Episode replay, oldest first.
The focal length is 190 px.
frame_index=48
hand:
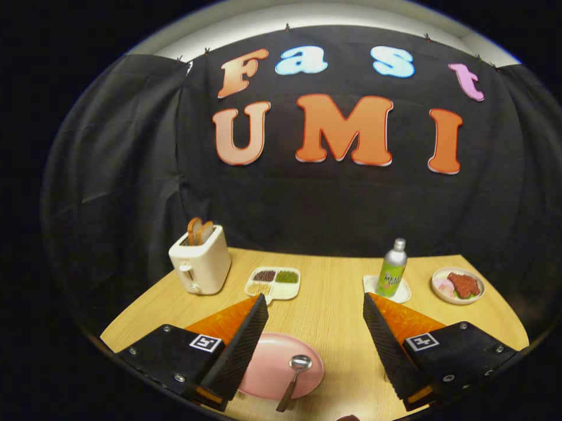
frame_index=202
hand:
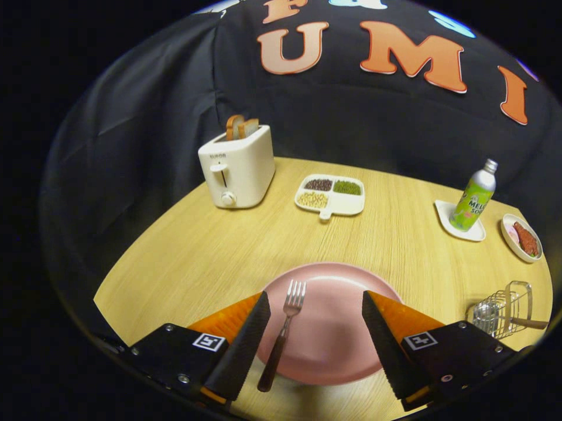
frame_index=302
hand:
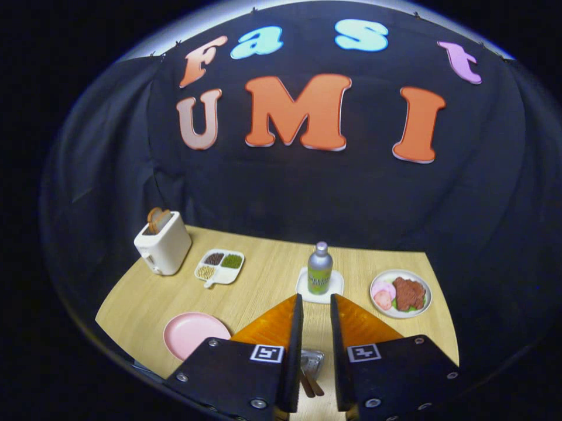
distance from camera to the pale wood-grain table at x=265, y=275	59.6 centimeters
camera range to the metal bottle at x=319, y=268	42.5 centimeters
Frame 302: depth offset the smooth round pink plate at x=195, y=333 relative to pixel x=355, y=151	-17.8 centimeters
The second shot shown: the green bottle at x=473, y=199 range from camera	24.0 centimeters
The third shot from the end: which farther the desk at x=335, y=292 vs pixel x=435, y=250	pixel x=435, y=250
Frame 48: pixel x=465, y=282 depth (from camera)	22.7 centimeters
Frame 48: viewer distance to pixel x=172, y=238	67.5 centimeters
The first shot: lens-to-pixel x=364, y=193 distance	49.6 centimeters
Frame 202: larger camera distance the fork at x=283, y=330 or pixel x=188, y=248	pixel x=188, y=248
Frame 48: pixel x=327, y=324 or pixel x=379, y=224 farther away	pixel x=379, y=224
